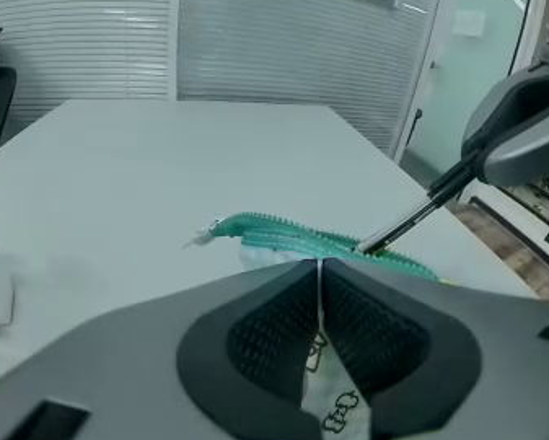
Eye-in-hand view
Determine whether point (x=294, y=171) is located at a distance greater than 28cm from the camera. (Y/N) Y.
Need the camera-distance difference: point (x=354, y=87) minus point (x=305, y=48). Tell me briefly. The extra depth of point (x=354, y=87) over point (x=305, y=48) is 14.6cm.
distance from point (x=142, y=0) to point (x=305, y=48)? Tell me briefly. Point (x=142, y=0) and point (x=305, y=48) are 59.6cm apart.
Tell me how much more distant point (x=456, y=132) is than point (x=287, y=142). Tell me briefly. The extra depth of point (x=456, y=132) over point (x=287, y=142) is 105.9cm.
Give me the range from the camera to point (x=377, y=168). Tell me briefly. The depth of point (x=377, y=168) is 53.9cm.
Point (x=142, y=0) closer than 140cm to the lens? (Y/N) Y.
